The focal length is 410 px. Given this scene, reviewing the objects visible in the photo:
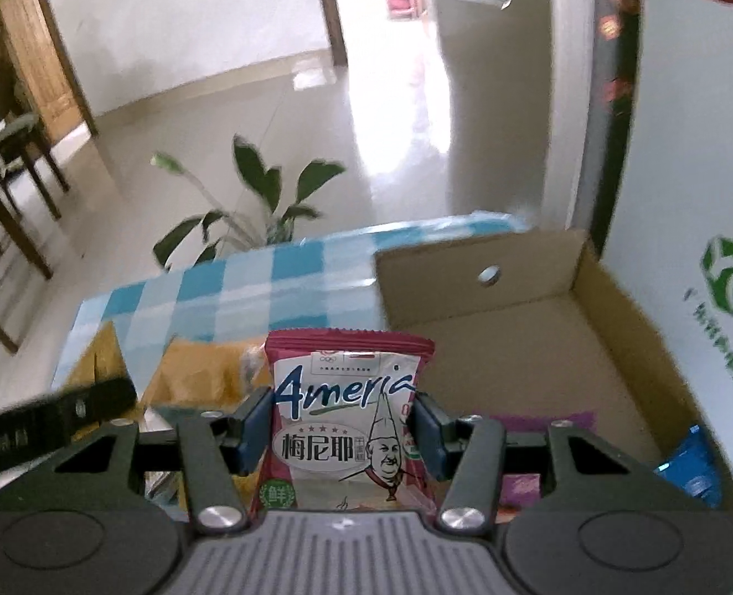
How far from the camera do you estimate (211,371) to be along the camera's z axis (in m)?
0.29

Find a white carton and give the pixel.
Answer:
[717, 255]

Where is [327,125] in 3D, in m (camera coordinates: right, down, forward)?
(-0.151, -0.692, 1.551)

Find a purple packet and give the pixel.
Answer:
(523, 481)

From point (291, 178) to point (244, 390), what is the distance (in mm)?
1090

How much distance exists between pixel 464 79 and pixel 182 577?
0.72m

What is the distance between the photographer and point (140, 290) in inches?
17.26

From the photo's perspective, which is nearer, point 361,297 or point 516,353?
point 516,353

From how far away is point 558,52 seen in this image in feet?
1.00

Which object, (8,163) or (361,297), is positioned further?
(8,163)

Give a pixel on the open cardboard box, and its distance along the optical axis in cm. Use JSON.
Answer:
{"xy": [523, 321], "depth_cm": 33.8}

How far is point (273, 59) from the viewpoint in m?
2.12

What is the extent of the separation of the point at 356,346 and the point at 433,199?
1006 millimetres

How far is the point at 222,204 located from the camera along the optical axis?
118.6 cm

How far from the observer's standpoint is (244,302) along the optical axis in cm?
39.4

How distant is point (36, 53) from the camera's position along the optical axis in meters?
2.06

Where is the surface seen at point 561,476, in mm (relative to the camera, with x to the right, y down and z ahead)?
(36, 33, 65)

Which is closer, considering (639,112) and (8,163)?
(639,112)

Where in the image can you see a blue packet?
(694, 465)

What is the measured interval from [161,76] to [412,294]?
2.61 metres

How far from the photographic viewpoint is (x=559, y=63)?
0.31 m
